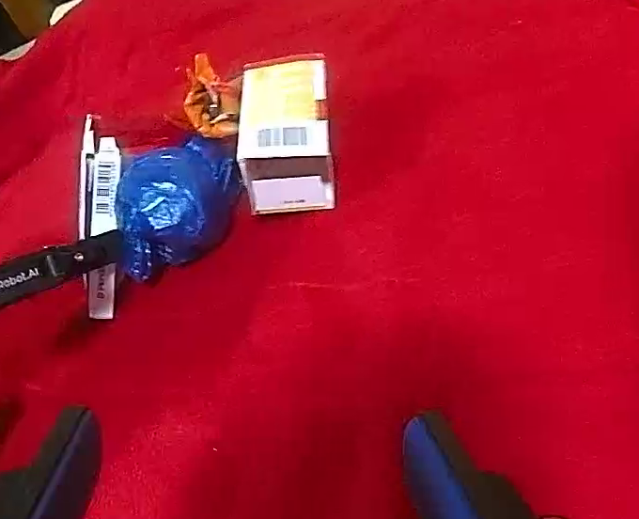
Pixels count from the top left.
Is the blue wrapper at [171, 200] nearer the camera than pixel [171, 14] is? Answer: yes
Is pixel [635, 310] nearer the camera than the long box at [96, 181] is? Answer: yes
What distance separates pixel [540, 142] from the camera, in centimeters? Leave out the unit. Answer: 29.2
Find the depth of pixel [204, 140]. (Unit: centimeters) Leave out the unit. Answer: 33.5
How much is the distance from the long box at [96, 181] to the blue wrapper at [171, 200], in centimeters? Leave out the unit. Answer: 5.1
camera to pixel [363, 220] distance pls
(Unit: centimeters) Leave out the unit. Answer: 30.7
